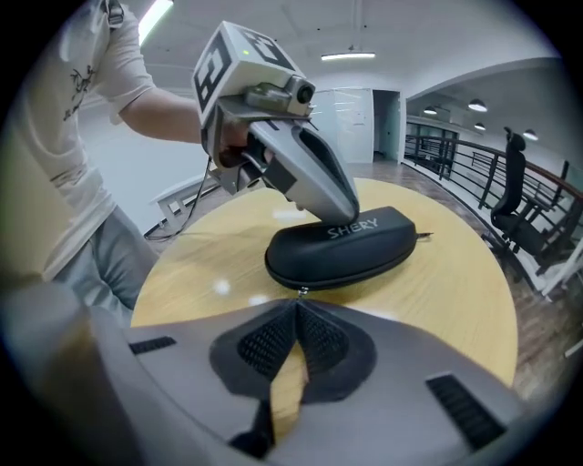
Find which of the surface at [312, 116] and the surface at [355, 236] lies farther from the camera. the surface at [312, 116]
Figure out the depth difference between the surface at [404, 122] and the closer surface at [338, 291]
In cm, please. 264.9 cm
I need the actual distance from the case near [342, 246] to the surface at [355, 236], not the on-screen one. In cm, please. 1.6 cm
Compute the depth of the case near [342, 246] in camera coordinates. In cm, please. 12.0 cm
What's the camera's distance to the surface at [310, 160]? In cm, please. 11.1 cm
